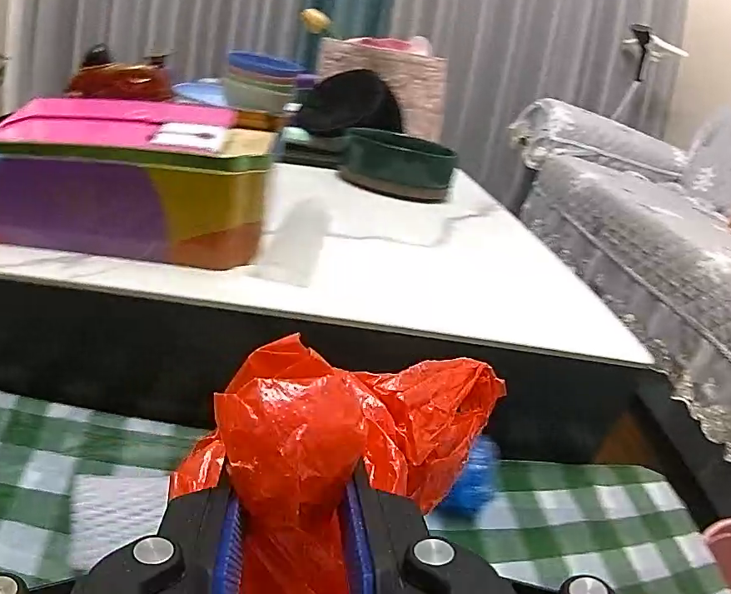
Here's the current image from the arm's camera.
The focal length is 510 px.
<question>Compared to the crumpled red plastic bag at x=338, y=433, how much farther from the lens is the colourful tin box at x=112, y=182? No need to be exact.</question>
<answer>18 cm.</answer>
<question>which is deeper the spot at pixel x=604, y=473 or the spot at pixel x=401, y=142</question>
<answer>The spot at pixel x=401, y=142.</answer>
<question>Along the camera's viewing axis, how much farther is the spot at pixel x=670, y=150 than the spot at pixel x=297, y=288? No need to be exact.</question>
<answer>136 cm.</answer>
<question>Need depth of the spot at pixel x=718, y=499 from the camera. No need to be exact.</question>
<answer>71 cm.</answer>
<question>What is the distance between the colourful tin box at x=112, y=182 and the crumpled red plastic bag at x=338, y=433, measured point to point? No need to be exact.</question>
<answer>25 cm.</answer>
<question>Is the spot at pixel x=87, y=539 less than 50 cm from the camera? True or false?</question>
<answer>True.</answer>
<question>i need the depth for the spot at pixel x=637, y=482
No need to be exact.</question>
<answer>37 cm.</answer>
